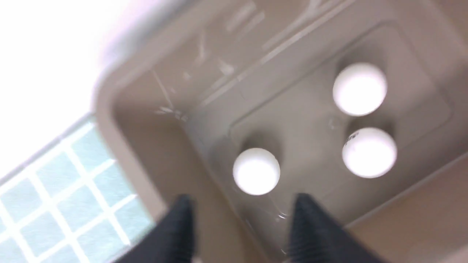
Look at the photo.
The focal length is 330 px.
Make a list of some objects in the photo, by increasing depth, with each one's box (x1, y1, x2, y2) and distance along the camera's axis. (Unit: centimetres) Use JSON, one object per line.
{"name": "white ball", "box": [333, 63, 387, 116], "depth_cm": 25.2}
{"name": "white ball", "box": [342, 127, 397, 178], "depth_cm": 25.3}
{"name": "white ball", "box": [233, 148, 280, 195], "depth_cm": 25.7}

